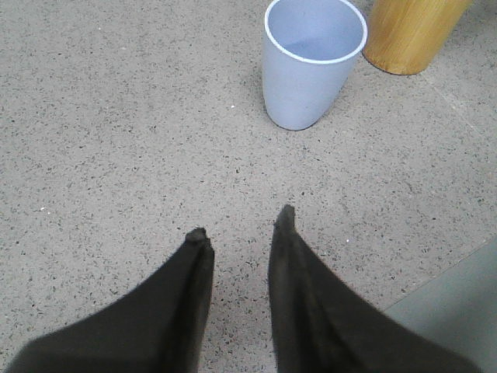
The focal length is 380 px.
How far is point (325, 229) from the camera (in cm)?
32.4
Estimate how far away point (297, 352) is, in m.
0.087
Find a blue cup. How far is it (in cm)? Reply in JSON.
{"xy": [314, 38], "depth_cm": 33.6}
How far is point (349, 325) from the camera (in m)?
0.070
